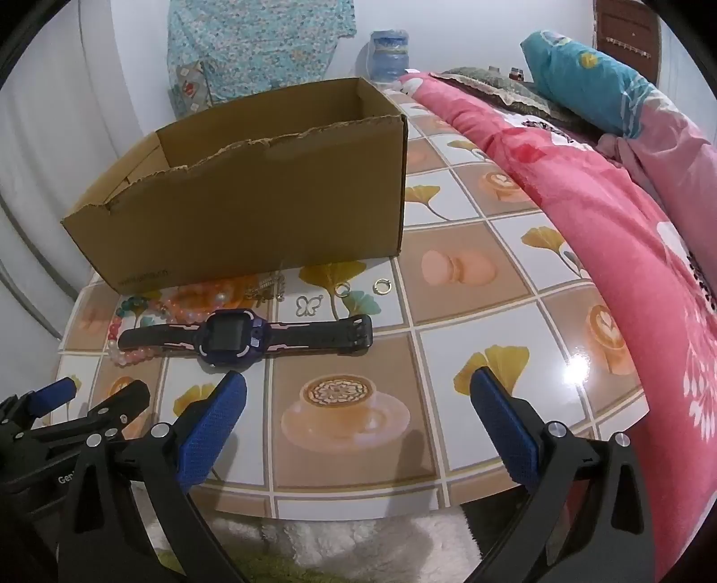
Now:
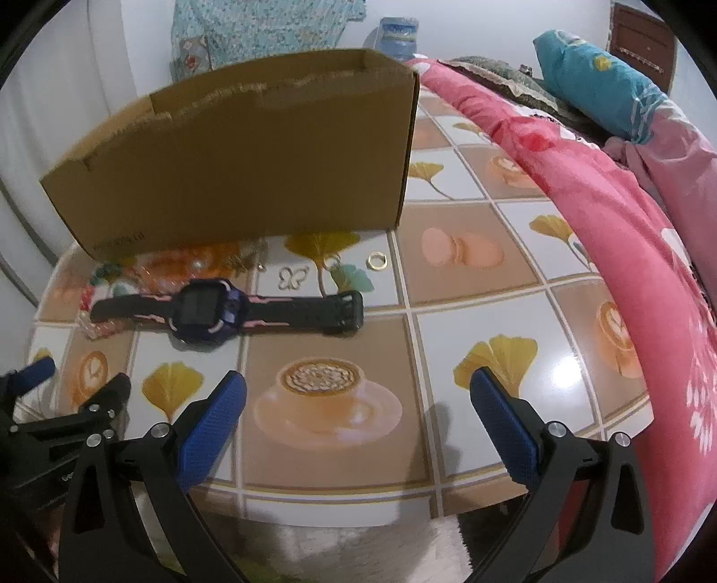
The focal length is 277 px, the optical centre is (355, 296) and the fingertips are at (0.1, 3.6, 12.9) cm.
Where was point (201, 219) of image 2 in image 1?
[221, 255]
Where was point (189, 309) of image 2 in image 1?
[217, 337]
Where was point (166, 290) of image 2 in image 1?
[193, 320]
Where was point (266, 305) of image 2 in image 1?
[287, 330]
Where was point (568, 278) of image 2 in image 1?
[558, 287]
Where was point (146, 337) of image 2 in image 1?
[176, 362]
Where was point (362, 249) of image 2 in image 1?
[368, 276]
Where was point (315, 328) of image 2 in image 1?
[330, 349]
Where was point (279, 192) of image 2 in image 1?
[291, 229]
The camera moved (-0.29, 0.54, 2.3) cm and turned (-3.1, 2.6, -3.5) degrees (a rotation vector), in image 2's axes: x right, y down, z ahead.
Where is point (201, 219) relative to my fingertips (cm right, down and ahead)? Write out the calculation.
Match in image 1: (221, 255)
Lens distortion: too large to triangulate
Depth by eye ≈ 17.8 cm
Right of the camera ≈ -11.5 cm
Down from the camera ≈ -5.8 cm
From the fingertips = (right, down, depth) - fingertips = (-11.5, -5.8, 17.8) - (0.1, 3.6, 12.9) = (-11.6, -9.4, 4.9) cm
Is that point where the fingertips would close? no
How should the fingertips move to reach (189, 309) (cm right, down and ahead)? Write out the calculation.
Match in image 1: (217, 337)
Lens distortion: too large to triangulate
Depth by eye ≈ 14.5 cm
Right of the camera ≈ -10.0 cm
Down from the camera ≈ 0.8 cm
From the fingertips = (right, down, depth) - fingertips = (-10.0, 0.8, 14.5) - (0.1, 3.6, 12.9) = (-10.1, -2.8, 1.6) cm
Is that point where the fingertips would close? no
